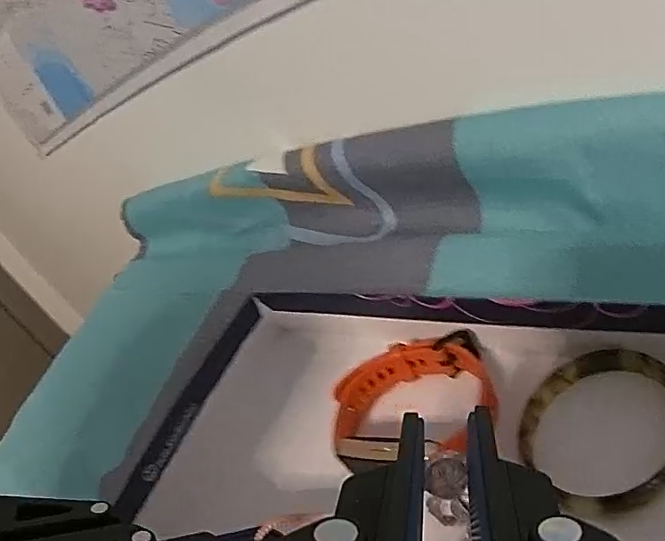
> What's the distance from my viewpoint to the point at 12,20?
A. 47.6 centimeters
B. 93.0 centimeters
A
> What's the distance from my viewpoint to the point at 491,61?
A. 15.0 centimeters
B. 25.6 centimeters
B
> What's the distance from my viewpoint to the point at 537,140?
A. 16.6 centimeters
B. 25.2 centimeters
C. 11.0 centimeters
B
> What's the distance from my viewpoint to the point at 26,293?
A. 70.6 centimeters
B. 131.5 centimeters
B
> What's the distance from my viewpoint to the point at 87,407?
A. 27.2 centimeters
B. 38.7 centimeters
B
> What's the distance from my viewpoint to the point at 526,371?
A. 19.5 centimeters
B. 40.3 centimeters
A
